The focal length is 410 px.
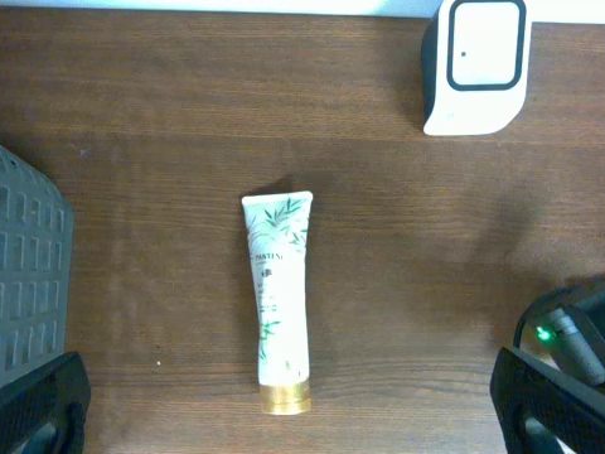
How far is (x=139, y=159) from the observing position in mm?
442

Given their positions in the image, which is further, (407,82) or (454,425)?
(407,82)

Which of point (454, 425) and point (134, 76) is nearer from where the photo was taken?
point (454, 425)

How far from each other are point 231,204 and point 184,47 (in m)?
0.191

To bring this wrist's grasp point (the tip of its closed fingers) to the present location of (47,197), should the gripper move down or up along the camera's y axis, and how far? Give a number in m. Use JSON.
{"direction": "up", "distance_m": 0.061}

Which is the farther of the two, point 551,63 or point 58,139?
point 551,63

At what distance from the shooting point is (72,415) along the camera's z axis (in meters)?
0.087

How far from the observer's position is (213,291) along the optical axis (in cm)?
42.8

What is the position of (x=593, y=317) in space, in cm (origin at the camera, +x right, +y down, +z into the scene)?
(18.7, 5.8, 26.5)

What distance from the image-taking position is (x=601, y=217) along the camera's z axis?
1.494 feet

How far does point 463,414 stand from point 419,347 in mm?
81

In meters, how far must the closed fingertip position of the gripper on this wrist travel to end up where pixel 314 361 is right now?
0.345

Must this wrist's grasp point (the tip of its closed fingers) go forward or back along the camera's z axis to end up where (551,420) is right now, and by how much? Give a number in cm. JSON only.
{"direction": "back", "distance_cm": 1.9}

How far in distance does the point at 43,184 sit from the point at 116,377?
0.204 meters

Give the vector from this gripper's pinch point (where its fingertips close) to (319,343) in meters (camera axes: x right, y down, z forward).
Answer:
(0.020, 0.087, 0.331)

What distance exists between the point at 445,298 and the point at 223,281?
0.236 meters

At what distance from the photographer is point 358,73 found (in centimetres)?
46.5

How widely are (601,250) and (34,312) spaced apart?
1.879ft

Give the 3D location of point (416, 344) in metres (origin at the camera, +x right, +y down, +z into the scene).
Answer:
(0.119, 0.123, 0.430)

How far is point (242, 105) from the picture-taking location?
1.493ft

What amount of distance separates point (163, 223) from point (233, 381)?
0.181 m

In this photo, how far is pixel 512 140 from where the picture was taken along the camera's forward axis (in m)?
0.462

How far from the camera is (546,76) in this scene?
473mm

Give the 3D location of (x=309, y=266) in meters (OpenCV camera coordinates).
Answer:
(0.007, 0.042, 0.436)

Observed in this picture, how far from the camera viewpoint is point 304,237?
0.408m
